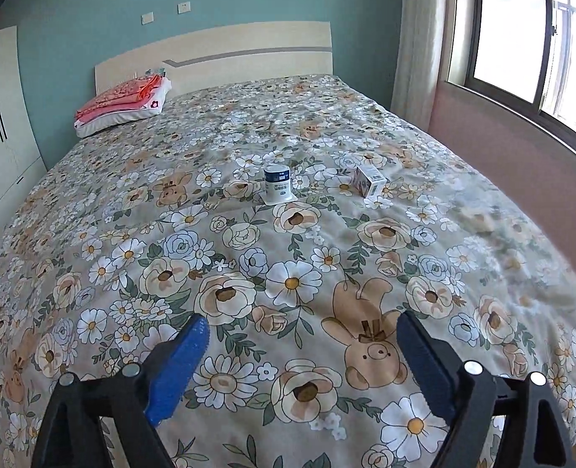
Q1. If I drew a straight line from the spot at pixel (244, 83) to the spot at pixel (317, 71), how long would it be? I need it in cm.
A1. 53.9 centimetres.

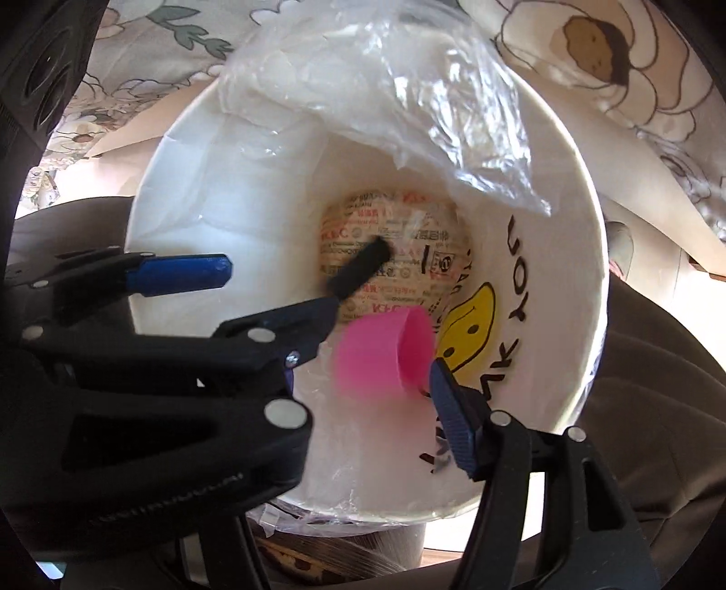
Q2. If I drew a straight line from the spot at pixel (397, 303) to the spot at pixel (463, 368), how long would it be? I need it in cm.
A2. 18.6 centimetres.

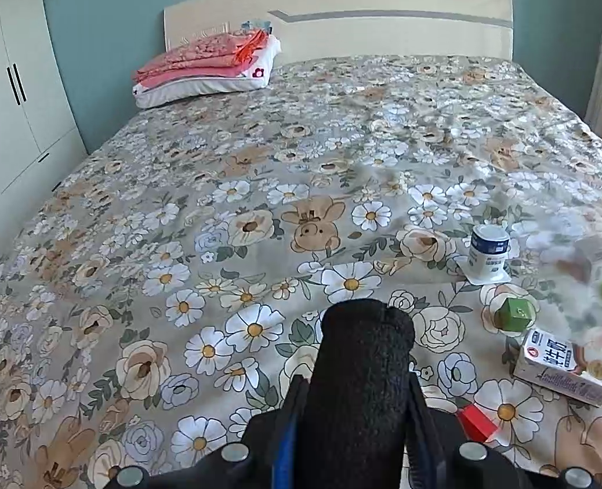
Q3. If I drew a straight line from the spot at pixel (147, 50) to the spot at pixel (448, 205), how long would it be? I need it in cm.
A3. 197.0 centimetres.

